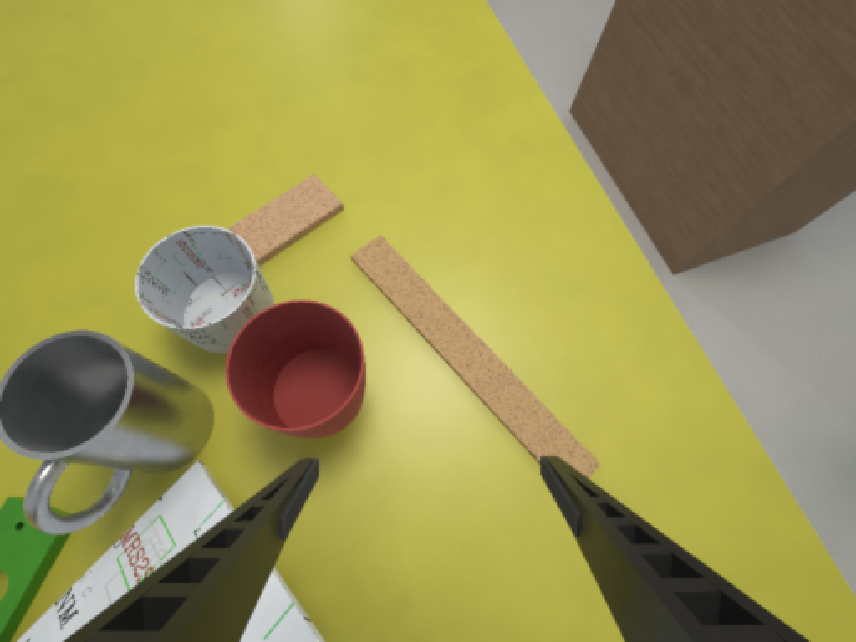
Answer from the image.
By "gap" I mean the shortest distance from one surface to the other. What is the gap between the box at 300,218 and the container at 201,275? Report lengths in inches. 0.4 in
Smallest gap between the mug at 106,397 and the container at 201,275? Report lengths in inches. 0.9 in
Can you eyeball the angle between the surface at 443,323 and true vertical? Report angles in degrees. 90 degrees
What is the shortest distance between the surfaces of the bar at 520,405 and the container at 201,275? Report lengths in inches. 2.7 in
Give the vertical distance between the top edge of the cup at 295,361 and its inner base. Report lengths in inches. 2.9 in
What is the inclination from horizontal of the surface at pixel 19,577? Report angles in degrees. 1 degree
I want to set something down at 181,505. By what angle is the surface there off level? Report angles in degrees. 30 degrees
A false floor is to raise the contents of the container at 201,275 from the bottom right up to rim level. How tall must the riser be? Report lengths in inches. 2.3 in
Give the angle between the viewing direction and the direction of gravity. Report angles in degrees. 22 degrees
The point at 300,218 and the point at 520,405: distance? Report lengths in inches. 9.3 in
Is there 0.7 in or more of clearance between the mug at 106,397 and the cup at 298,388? yes
